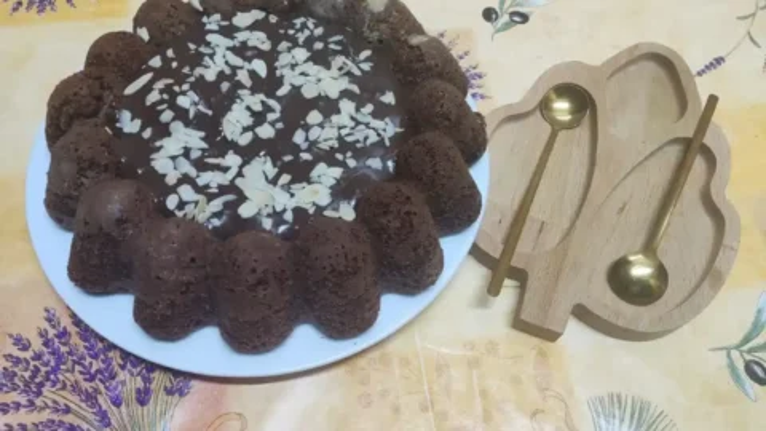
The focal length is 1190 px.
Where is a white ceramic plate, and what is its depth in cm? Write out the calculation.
Pixel: (208, 337)
Edge pixels: (51, 283), (412, 318)
Size in the image = √((412 - 51)² + (318 - 283)²) = 363 px
True size ≈ 21.2 cm
Depth = focal length × true size / size in the image = 1190 × 21.2 / 363 = 69.5 cm
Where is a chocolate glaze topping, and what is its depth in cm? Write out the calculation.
Pixel: (260, 123)
Edge pixels: (120, 139), (401, 107)
Size in the image = √((401 - 120)² + (139 - 107)²) = 283 px
True size ≈ 17.4 cm
Depth = focal length × true size / size in the image = 1190 × 17.4 / 283 = 73.2 cm
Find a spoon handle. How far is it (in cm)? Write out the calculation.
Pixel: (521, 217)
Edge pixels: (490, 296), (554, 128)
Size in the image = √((554 - 490)² + (296 - 128)²) = 180 px
True size ≈ 11.0 cm
Depth = focal length × true size / size in the image = 1190 × 11.0 / 180 = 72.7 cm
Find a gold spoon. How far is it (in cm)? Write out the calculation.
Pixel: (559, 120)
Edge pixels: (490, 294), (573, 85)
Size in the image = √((573 - 490)² + (294 - 85)²) = 225 px
True size ≈ 15.3 cm
Depth = focal length × true size / size in the image = 1190 × 15.3 / 225 = 80.9 cm
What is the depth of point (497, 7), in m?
0.92
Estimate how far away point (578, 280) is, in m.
0.73
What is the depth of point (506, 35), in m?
0.90
